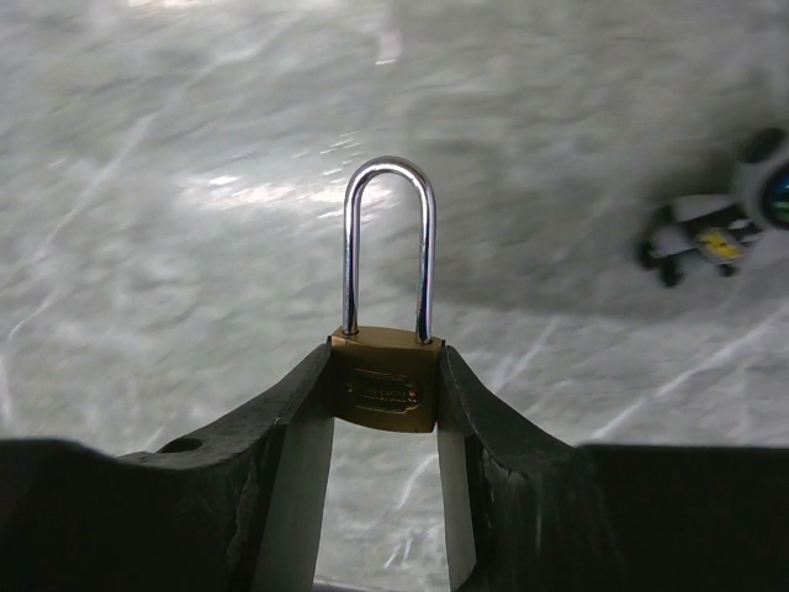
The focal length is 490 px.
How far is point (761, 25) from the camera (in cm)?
11.3
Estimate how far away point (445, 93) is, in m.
0.14
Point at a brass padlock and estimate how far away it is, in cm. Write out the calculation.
Location: (385, 366)
Opposite edges: (378, 428), (404, 159)
Size in pixels = √((404 − 378)² + (428 − 159)²) = 270 px
True size ≈ 7.1 cm
Depth = focal length × true size ÷ size in pixels = 490 × 7.1 ÷ 270 = 12.9 cm
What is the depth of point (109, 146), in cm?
16.5
